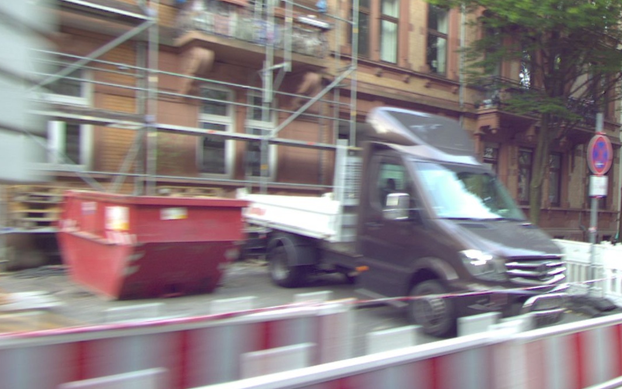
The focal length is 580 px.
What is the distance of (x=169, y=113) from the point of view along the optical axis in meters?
13.1

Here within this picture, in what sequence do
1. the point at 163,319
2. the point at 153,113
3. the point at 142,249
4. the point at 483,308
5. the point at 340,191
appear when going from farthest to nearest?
1. the point at 153,113
2. the point at 340,191
3. the point at 142,249
4. the point at 163,319
5. the point at 483,308

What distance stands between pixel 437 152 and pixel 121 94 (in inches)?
299

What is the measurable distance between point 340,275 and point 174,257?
4148mm

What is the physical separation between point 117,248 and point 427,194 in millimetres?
4315

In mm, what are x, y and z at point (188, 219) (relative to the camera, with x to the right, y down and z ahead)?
(-1669, 334, 8210)

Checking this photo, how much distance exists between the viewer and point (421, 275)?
739 centimetres

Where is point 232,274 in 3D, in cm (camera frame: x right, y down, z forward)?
(-147, 148, 1118)

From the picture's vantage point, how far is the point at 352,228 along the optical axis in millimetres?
8703

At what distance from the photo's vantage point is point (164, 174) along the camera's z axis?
42.5ft

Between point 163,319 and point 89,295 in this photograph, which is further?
point 89,295

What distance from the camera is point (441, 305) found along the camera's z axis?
22.7 feet

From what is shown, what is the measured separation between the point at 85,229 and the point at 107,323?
284cm

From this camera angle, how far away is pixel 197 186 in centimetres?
1242

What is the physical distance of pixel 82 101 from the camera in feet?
40.7

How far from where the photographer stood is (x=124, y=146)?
12.6 meters

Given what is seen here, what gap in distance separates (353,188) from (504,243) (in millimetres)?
2745

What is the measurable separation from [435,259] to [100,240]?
4.84 metres

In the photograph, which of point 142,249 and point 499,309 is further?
point 142,249

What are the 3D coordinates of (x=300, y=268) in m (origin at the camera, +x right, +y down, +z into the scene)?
(-0.17, 1.21, 9.90)

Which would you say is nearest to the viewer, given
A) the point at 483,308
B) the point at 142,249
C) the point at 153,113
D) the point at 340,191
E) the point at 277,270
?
the point at 483,308

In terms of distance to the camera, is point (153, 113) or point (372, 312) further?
point (153, 113)

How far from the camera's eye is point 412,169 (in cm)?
750
